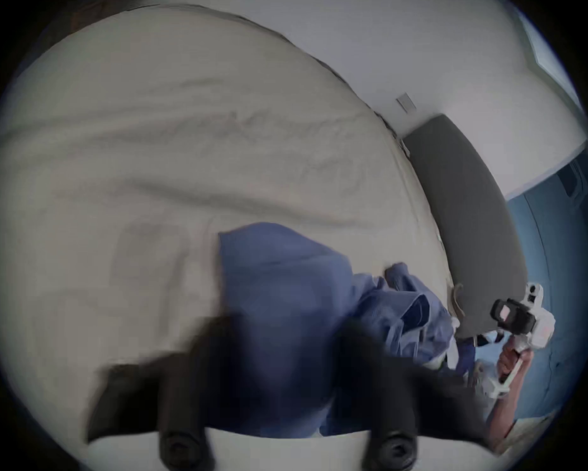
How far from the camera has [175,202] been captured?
99 millimetres

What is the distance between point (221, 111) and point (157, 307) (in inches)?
7.35

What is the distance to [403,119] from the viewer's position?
1.071 meters

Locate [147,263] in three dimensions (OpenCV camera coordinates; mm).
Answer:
(-82, 15, 78)

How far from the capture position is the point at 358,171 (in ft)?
1.004

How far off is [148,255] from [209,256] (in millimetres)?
39

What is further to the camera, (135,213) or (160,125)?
(160,125)

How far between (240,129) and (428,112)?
1625mm

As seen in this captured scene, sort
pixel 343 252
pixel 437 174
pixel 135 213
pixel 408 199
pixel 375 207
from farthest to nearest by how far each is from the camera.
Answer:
pixel 437 174 → pixel 408 199 → pixel 375 207 → pixel 343 252 → pixel 135 213

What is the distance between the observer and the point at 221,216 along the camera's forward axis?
11.7 centimetres

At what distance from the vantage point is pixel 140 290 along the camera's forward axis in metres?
0.071

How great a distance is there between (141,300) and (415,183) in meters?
1.118

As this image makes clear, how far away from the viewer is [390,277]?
9.39 inches

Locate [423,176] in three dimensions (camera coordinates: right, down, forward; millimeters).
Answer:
(905, -413, 1009)

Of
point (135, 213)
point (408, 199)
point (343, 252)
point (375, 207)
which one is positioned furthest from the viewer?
point (408, 199)

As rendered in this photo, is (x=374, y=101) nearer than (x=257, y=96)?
No

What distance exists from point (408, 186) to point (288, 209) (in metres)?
0.660

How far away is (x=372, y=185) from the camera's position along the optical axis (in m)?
0.327

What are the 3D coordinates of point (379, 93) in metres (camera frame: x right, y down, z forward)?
(0.610, -1.004, 0.922)

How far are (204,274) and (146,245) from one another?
40 millimetres

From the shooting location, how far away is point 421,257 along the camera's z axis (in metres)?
0.403

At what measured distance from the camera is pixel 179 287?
86 millimetres

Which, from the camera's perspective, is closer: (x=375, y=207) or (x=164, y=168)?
(x=164, y=168)
